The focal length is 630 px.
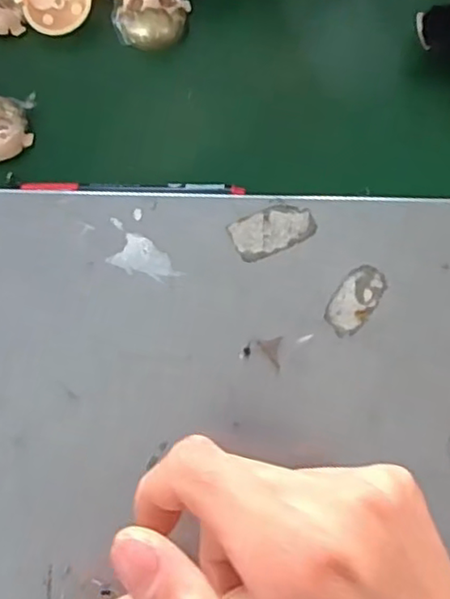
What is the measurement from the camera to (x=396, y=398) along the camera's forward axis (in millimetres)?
351

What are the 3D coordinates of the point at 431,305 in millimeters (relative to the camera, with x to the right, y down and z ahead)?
(115, 2, 359)

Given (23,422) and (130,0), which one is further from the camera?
(130,0)

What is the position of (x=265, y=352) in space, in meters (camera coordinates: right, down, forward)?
(0.022, 0.028, 0.355)

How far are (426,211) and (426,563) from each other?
0.213 metres

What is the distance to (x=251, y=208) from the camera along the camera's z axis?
0.371 meters

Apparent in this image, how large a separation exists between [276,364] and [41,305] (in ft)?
0.452

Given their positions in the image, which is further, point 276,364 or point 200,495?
point 276,364

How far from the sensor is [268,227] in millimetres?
369

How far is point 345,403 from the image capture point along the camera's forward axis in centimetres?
35.1

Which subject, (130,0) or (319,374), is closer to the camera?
(319,374)

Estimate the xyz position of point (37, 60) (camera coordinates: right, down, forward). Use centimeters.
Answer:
(-13.5, -17.2, 42.5)

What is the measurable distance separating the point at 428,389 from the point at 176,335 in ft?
0.457

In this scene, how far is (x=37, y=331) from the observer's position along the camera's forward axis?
0.359 meters

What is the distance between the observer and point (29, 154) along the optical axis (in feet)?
1.374

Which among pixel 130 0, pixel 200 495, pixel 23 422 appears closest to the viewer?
pixel 200 495

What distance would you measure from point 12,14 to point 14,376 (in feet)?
0.818

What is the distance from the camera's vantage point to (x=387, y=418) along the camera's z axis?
0.349 m

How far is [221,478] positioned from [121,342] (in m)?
0.167

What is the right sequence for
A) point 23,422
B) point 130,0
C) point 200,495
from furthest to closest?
point 130,0
point 23,422
point 200,495

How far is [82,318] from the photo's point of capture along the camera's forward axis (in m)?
0.359

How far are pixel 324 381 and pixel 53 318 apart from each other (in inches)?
6.14

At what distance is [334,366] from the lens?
35.4 centimetres
